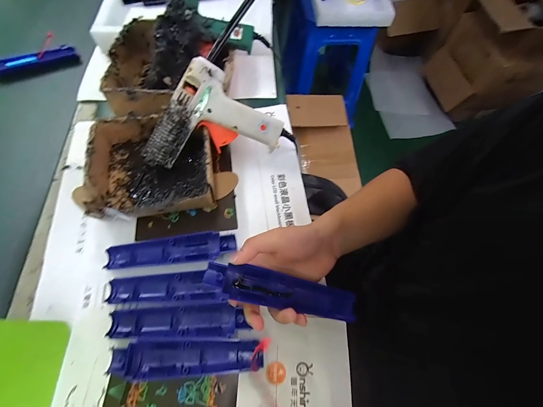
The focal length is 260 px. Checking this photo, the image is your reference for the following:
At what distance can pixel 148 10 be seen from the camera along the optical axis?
0.568 meters

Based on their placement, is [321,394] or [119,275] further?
[119,275]

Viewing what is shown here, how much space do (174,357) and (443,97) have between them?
5.264 feet

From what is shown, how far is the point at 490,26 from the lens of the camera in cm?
100.1

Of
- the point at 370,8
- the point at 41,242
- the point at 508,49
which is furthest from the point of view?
the point at 508,49

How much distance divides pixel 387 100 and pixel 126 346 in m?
1.559

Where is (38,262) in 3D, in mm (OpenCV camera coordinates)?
(-312, 79, 347)

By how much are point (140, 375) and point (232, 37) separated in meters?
0.519

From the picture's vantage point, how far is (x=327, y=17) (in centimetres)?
94.6

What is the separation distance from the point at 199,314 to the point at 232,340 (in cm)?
5.2

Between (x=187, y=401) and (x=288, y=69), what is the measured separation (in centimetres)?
122.0

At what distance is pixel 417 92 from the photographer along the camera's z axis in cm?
141.0

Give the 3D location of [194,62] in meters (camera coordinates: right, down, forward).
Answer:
(-0.105, -0.191, 0.352)

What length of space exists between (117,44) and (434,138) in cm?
135.4

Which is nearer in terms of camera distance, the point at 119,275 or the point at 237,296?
the point at 237,296

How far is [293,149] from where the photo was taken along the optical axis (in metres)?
0.435

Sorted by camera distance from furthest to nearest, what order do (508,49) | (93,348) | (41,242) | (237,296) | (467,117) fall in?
1. (467,117)
2. (508,49)
3. (41,242)
4. (93,348)
5. (237,296)

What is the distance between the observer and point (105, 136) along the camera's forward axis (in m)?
0.390

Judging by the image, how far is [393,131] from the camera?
1357mm

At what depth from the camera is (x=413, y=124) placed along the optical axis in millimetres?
1339

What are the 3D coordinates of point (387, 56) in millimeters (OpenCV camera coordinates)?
(673, -854, 1506)

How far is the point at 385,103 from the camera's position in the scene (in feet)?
4.641

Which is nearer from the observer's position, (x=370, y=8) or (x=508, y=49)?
(x=370, y=8)
